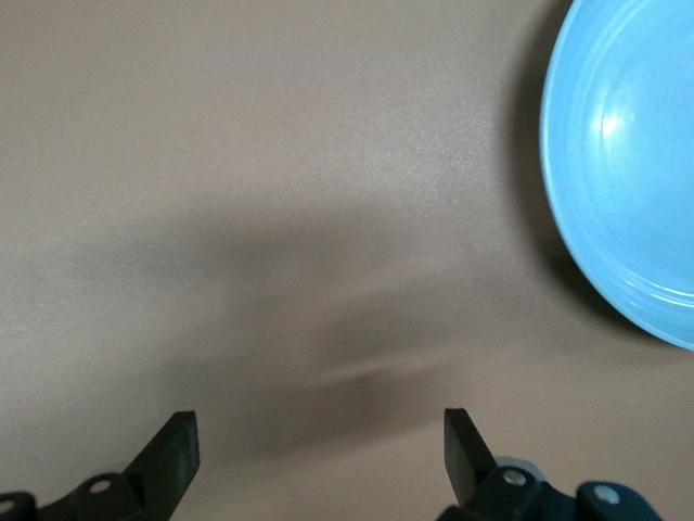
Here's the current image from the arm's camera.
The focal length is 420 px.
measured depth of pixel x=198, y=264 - 20 centimeters
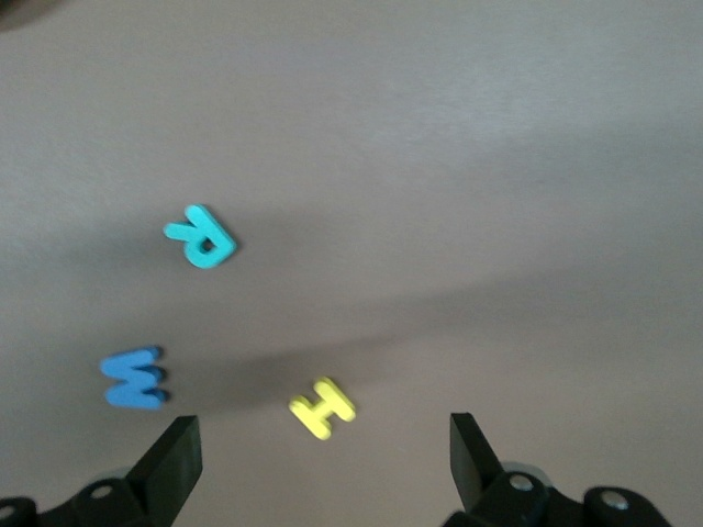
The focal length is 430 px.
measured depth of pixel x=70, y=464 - 27 centimeters
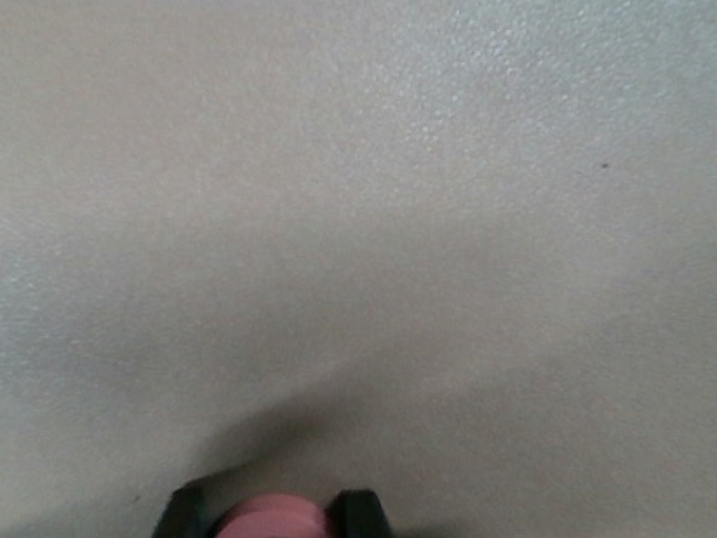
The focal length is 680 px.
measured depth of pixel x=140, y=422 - 15 centimeters
